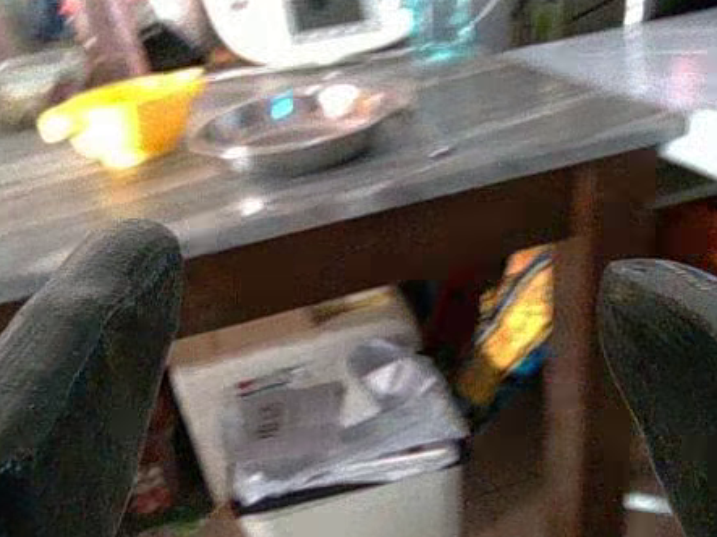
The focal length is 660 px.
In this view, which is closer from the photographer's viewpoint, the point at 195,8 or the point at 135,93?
the point at 135,93

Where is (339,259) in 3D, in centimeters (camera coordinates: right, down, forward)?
(-1.4, -0.7, 47.9)

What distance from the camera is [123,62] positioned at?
33.44 inches

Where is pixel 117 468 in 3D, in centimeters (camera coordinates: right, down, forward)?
(-2.9, 2.4, 7.8)

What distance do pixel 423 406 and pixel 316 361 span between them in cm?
18.9

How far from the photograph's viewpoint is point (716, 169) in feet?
1.562

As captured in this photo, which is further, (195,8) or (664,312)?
(195,8)

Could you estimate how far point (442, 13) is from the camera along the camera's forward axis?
74.1cm

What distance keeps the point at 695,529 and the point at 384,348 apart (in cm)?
93.3

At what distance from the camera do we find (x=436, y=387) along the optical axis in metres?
0.931

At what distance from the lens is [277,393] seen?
964 millimetres

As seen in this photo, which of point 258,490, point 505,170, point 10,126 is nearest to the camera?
point 505,170

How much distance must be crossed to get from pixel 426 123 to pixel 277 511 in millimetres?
568

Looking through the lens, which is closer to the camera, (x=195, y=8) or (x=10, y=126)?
(x=10, y=126)

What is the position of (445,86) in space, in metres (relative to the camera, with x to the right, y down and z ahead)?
(0.088, -0.182, 0.642)

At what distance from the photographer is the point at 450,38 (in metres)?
0.758

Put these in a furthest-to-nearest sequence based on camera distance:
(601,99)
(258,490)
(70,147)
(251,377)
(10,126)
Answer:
(251,377) > (258,490) > (10,126) > (70,147) > (601,99)

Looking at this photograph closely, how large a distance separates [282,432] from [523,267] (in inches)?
15.61

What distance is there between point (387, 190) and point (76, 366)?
38.1 cm

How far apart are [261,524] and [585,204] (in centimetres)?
61.1

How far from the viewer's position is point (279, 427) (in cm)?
91.0

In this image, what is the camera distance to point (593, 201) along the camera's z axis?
1.680ft

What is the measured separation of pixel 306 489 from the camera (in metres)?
0.854
